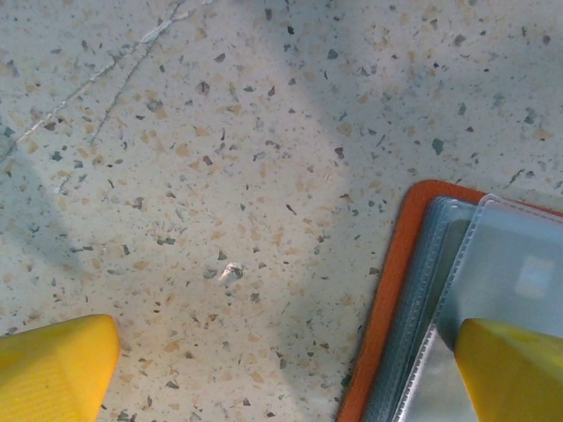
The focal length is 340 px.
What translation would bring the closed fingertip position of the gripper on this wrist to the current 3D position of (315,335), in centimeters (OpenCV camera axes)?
(0.9, 0.3, 0.9)

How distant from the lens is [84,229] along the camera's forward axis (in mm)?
97

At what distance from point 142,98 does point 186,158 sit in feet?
0.07

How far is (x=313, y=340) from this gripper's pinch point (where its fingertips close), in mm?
13

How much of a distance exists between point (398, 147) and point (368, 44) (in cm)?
2.9

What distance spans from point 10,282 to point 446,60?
13.9 cm

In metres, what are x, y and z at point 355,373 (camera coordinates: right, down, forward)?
(0.023, 0.049, 0.103)

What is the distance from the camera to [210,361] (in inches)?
4.03

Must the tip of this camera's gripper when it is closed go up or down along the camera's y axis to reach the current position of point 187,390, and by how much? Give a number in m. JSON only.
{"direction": "down", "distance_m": 0.021}

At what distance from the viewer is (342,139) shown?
0.10 metres

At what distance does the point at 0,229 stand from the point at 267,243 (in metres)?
0.08

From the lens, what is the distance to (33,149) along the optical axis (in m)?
0.09

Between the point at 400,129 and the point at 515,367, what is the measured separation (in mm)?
63

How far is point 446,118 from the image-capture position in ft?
0.31

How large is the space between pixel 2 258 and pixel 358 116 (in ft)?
0.36

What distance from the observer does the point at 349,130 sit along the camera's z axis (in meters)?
0.10

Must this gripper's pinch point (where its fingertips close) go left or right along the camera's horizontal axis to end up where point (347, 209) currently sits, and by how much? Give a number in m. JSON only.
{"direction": "right", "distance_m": 0.018}

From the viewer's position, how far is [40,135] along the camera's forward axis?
94 mm

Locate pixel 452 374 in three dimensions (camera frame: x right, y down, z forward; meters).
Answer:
(0.052, 0.050, 0.104)

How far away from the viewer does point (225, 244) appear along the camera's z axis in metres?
0.10

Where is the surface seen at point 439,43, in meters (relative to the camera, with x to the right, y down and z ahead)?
(0.043, -0.046, 0.093)

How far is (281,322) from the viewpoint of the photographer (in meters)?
0.10
